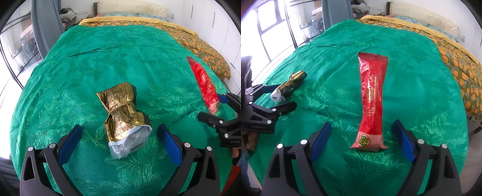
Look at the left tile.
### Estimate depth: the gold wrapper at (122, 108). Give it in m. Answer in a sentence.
From the lens, the gold wrapper at (122, 108) is about 0.097 m away.

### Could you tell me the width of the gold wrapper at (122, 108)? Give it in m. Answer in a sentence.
The real width of the gold wrapper at (122, 108) is roughly 0.044 m.

